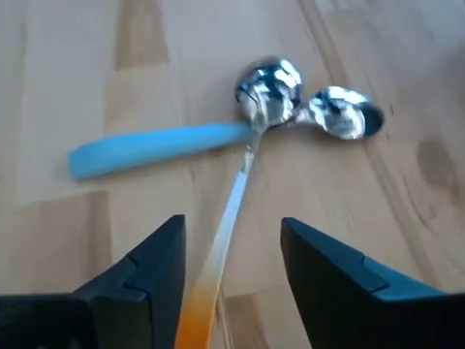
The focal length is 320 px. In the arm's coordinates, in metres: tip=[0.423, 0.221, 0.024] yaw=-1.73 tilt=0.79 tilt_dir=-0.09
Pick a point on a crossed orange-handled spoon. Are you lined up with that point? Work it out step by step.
Crossed orange-handled spoon: pixel (230, 209)
Where the gripper would land if lowered vertically: (241, 245)
Gap right in the picture ≈ -0.004 m
Gap up in the picture ≈ 0.016 m
Picture right, in the arm's axes = (cos(yaw), sin(yaw)) = (cos(-1.73), sin(-1.73)) = (-0.159, -0.987)
Picture up, in the arm's axes = (-sin(yaw), cos(yaw)) = (0.987, -0.159)
Move = gap right * picture right + gap up * picture up = -0.004 * (-0.159, -0.987) + 0.016 * (0.987, -0.159) = (0.016, 0.001) m
Goal = tip + move = (0.423, 0.221) + (0.016, 0.001) = (0.439, 0.222) m
Length of the move = sqrt(0.016^2 + 0.001^2) = 0.016 m
Lined up (within 0.02 m)? 0.016 < 0.02, so yes
